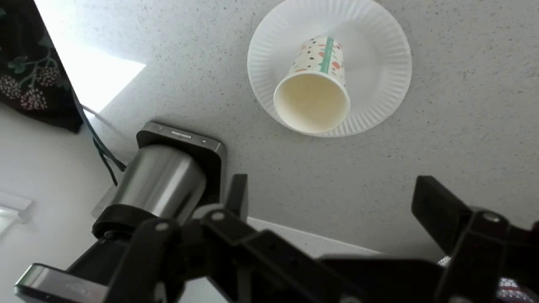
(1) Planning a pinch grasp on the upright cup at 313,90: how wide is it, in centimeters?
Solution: About 7.8cm across.
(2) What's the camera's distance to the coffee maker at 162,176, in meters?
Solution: Looks like 0.529m.
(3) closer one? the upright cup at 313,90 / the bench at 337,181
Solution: The upright cup.
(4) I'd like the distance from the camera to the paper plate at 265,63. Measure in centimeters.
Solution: Roughly 43.3cm from the viewpoint.
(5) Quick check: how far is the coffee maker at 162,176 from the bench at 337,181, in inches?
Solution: Estimated: 12.4in.
